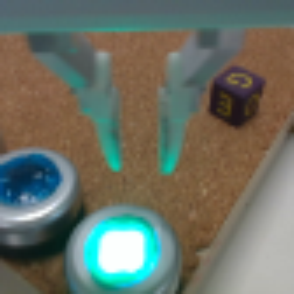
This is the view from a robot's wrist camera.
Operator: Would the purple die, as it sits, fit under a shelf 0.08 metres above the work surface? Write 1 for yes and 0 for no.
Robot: 1
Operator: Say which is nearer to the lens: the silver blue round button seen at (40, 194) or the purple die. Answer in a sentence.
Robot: The silver blue round button sits closer.
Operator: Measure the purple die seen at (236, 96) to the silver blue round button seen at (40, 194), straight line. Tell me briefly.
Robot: Roughly 0.183 metres.
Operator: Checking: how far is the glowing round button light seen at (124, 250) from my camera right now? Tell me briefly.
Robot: Close to 0.214 metres.
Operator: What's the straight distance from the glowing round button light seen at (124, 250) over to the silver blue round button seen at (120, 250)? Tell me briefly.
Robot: Estimated: 0.002 metres.
